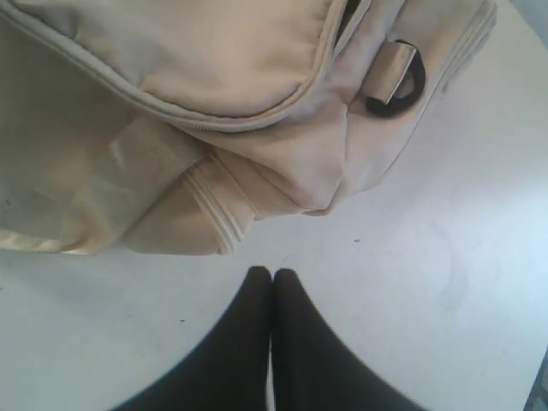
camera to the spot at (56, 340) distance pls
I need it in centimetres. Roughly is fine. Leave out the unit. 30
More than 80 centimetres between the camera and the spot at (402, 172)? no
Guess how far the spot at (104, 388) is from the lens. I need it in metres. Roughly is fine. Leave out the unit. 0.31
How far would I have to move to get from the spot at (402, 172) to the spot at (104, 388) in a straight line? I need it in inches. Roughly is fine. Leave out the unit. 13
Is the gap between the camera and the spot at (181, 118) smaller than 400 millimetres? yes
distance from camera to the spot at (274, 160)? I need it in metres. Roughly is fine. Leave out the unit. 0.22
